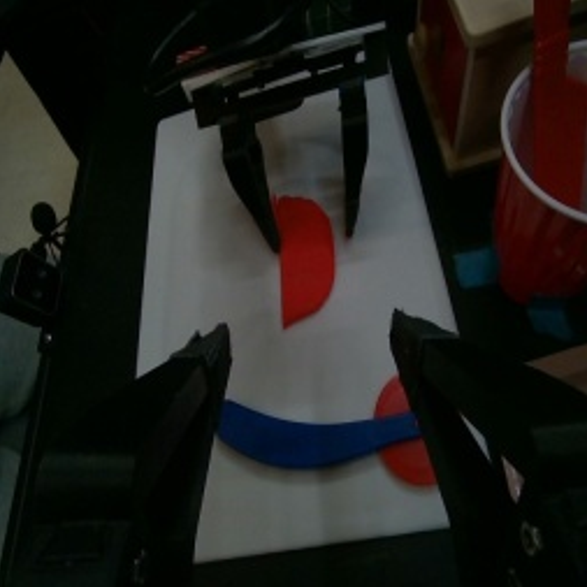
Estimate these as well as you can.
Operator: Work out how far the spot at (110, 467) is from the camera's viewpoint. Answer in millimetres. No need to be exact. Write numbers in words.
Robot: Seventy millimetres
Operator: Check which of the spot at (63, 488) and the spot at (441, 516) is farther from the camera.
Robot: The spot at (441, 516)
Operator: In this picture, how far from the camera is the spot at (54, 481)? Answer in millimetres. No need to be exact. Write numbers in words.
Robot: Seventy millimetres
